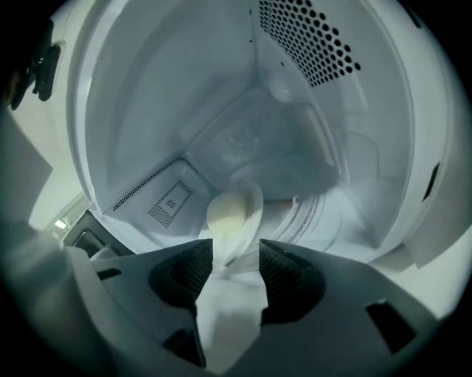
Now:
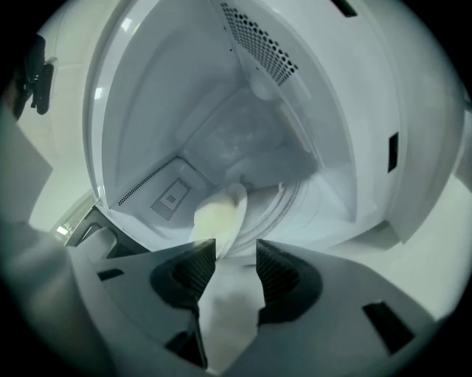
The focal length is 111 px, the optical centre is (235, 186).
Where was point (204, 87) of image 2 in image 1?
[213, 84]
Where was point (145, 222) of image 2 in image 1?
[142, 229]
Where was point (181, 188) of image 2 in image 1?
[181, 192]
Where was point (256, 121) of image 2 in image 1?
[265, 125]
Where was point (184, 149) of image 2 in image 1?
[187, 151]
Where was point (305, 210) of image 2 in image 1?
[325, 231]
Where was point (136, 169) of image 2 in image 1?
[134, 171]
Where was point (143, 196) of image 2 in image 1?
[141, 200]
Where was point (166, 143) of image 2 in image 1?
[168, 144]
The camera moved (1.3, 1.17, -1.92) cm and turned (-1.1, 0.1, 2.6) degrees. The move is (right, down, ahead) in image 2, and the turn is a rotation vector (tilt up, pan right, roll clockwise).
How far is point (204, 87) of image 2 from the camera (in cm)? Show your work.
Same point in image 1: (213, 84)
Lens distortion: too large to triangulate
Depth by eye ≈ 16.4 cm
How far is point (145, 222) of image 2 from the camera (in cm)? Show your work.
Same point in image 1: (142, 229)
Lens distortion: too large to triangulate
Depth by eye ≈ 18.4 cm
